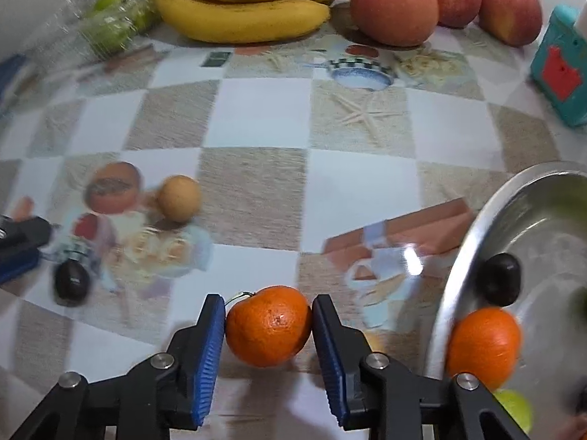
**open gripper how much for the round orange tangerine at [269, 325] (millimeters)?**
approximately 37 millimeters

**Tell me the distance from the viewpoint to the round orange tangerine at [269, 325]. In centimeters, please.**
approximately 11.2 centimeters

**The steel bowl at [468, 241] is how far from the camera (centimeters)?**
approximately 11.5 centimeters

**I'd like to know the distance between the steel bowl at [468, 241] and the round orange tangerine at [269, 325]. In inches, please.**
approximately 3.7 inches

